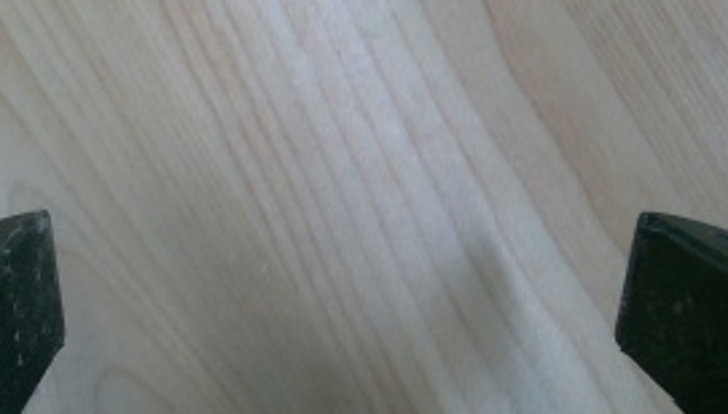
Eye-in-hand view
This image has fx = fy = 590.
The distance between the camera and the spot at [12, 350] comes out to 7 cm.
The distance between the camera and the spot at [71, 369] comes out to 12 cm.
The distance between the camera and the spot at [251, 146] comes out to 13 cm.
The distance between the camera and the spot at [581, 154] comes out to 14 cm.
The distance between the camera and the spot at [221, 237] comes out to 12 cm.
